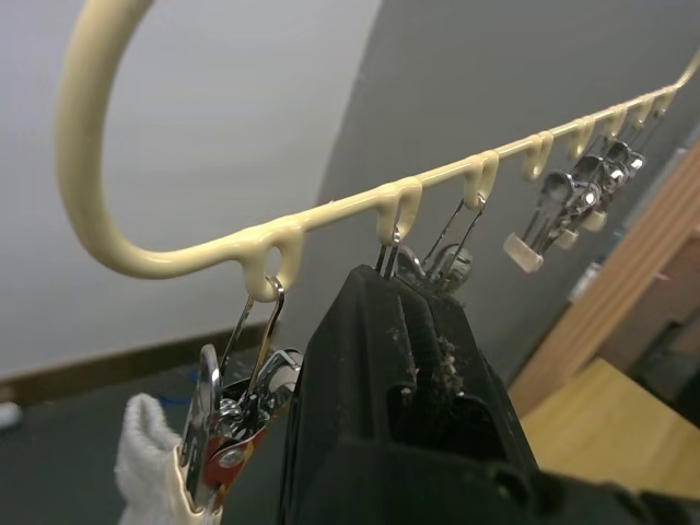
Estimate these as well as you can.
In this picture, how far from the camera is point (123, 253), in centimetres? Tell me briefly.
The estimated depth of point (123, 253) from the camera is 7.6 centimetres.
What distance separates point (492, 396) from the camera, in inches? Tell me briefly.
Measured from the camera, point (492, 396) is 2.6 inches away.
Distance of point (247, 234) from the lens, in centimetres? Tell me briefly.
In camera coordinates, point (247, 234) has a depth of 9.1 centimetres.
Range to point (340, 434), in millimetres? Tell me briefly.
The depth of point (340, 434) is 59 millimetres.
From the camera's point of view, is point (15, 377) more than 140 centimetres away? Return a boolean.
false
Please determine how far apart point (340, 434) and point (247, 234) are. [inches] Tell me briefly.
Between point (340, 434) and point (247, 234), the distance is 1.9 inches.
